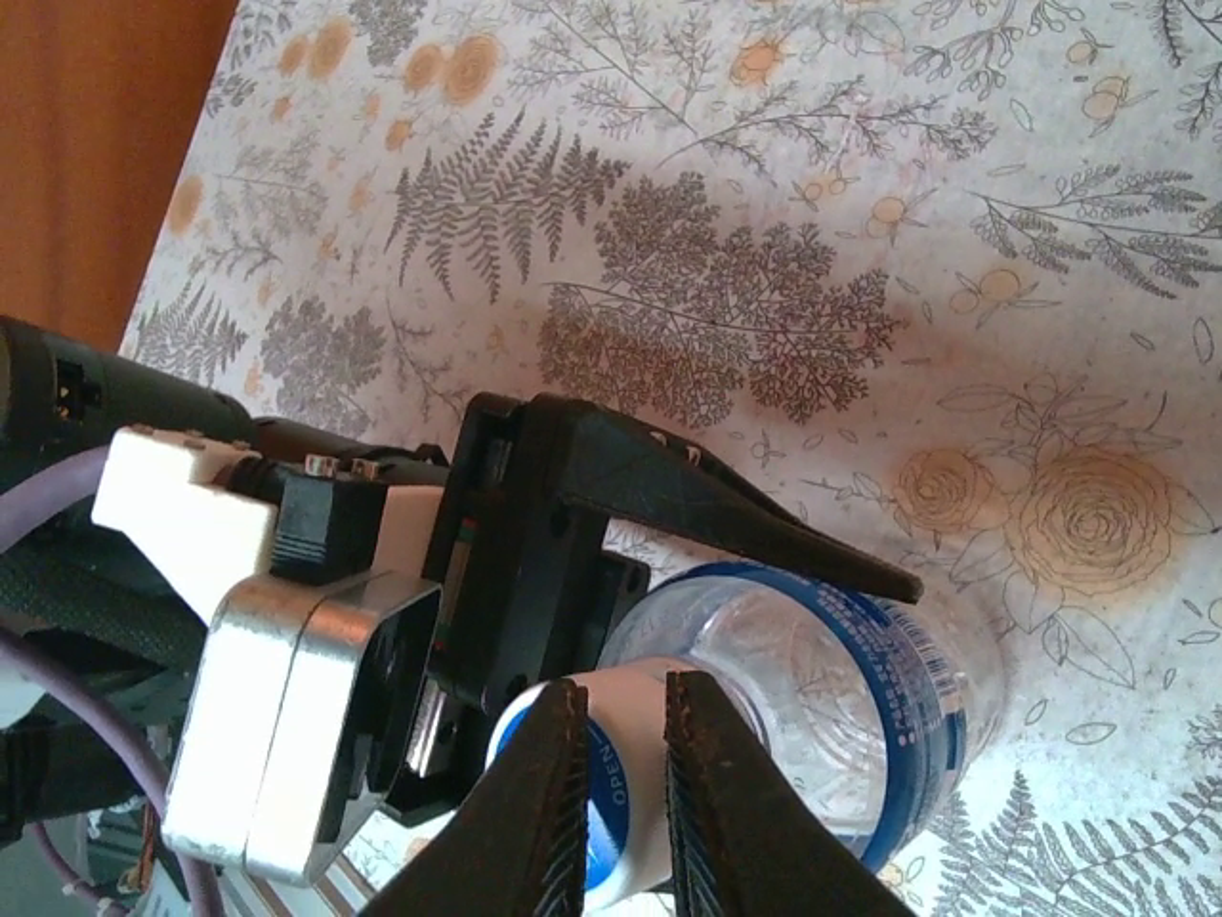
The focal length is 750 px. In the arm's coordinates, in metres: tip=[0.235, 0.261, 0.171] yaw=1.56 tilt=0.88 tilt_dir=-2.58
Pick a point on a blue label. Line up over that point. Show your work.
Blue label: at (608, 784)
Going straight down, the gripper lands at: (634, 713)
Error right in the picture ≈ -0.002 m
Error up in the picture ≈ -0.008 m
Picture right, in the arm's axes = (cos(yaw), sin(yaw)) = (cos(1.56), sin(1.56)) = (0.011, 1.000)
Picture up, in the arm's axes = (-sin(yaw), cos(yaw)) = (-1.000, 0.011)
Move = error right · picture right + error up · picture up = -0.002 · (0.011, 1.000) + (-0.008) · (-1.000, 0.011) = (0.008, -0.002) m
New position = tip + move = (0.235, 0.261) + (0.008, -0.002) = (0.243, 0.259) m
Length of the move = √(0.008² + (-0.002)²) = 0.008 m
Already lined up (within 0.02 m)? 0.008 < 0.02, so yes
